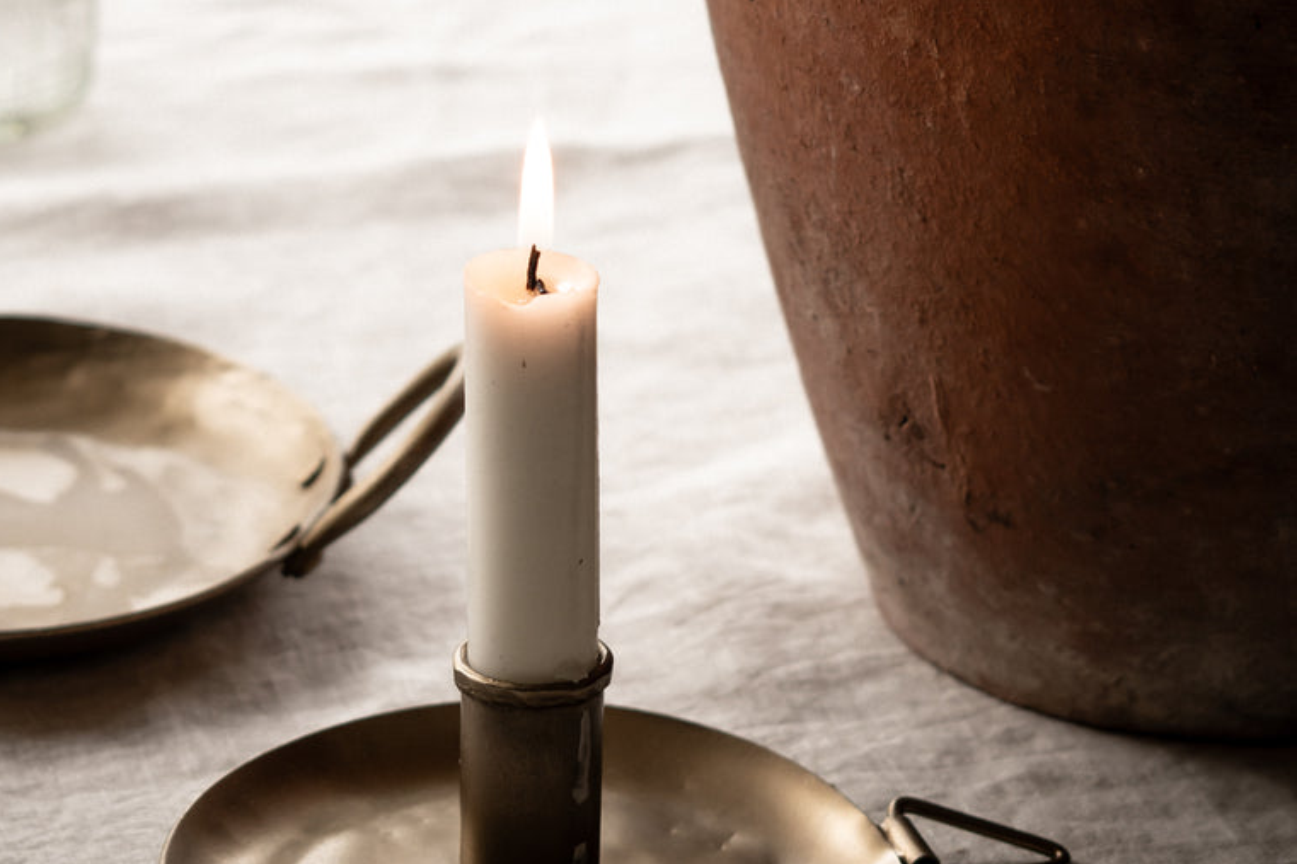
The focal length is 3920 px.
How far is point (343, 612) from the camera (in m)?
0.819
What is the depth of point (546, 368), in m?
0.655
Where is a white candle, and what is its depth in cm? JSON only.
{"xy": [534, 452], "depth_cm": 65.8}
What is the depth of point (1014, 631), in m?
0.784
